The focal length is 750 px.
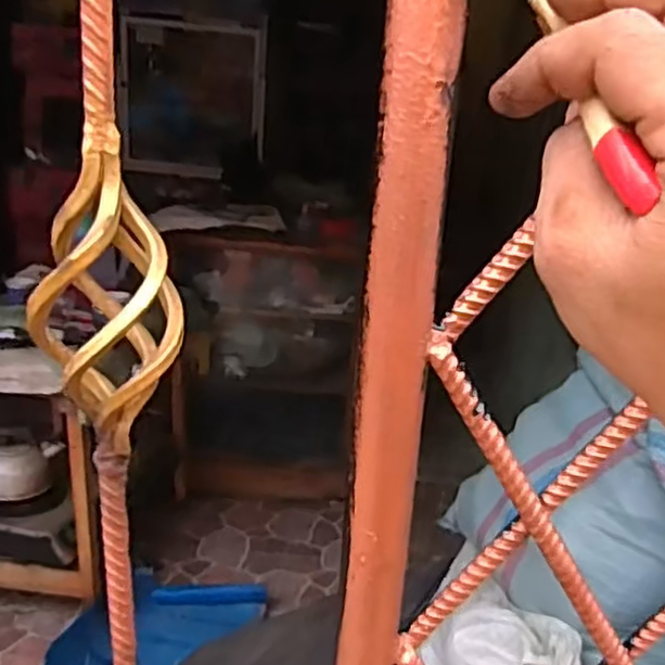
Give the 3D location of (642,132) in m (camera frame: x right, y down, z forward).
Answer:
(0.077, -0.048, 0.191)

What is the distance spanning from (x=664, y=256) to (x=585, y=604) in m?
0.226

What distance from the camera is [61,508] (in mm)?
1873

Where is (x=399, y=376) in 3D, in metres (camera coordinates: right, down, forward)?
(0.030, 0.021, 0.323)

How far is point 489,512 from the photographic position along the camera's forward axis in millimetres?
1073

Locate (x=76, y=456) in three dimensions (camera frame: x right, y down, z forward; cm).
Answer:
(-61.1, 30.9, 180.9)

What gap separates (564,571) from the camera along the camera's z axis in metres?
0.342

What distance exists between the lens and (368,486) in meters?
0.333

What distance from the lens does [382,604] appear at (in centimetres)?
35.2

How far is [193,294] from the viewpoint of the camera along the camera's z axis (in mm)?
2511

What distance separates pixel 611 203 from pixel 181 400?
8.248ft

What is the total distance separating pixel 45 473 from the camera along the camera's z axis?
74.99 inches

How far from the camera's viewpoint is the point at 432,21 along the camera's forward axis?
0.290 m

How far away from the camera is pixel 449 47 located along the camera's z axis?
29.3 centimetres
